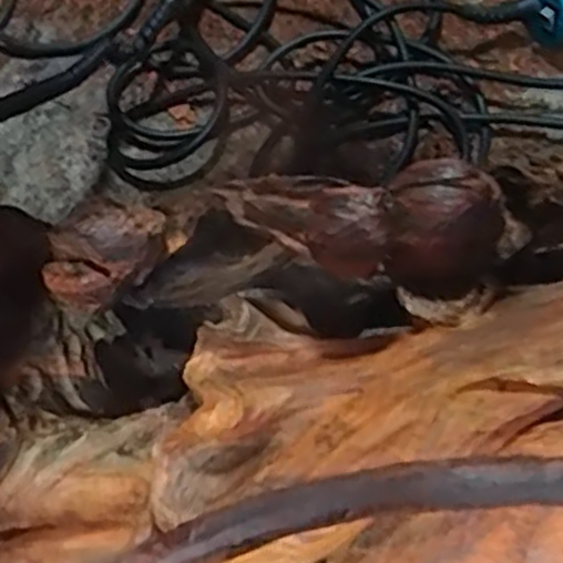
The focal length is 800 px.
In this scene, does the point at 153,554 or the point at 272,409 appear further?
the point at 272,409

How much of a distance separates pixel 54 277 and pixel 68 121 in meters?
0.326

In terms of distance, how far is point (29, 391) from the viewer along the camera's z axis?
0.244 meters

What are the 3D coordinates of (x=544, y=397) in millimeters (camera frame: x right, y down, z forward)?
(53, 23, 161)

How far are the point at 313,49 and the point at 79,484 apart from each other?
379 mm

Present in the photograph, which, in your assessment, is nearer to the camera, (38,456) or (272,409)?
(272,409)

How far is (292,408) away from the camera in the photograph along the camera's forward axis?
0.188 meters

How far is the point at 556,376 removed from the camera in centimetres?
16.1

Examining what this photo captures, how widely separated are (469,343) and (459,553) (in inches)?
1.78

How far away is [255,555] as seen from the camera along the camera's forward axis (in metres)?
0.168

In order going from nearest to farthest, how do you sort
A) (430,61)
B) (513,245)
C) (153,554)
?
(153,554)
(513,245)
(430,61)

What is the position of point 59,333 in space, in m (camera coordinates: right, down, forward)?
(-0.070, 0.016, 0.257)

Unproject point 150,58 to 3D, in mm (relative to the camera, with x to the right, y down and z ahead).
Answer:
(-87, -149, 528)

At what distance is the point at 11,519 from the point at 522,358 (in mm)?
135

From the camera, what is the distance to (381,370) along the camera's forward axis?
18.9 centimetres

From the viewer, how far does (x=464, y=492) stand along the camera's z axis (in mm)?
131

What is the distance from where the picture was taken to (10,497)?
21.5 cm

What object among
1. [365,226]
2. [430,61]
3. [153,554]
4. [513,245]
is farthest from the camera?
[430,61]

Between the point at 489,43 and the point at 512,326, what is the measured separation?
386 mm

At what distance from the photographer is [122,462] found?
0.210 m

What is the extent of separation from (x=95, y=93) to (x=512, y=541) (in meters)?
0.435

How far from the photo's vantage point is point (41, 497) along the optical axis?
21.5 cm
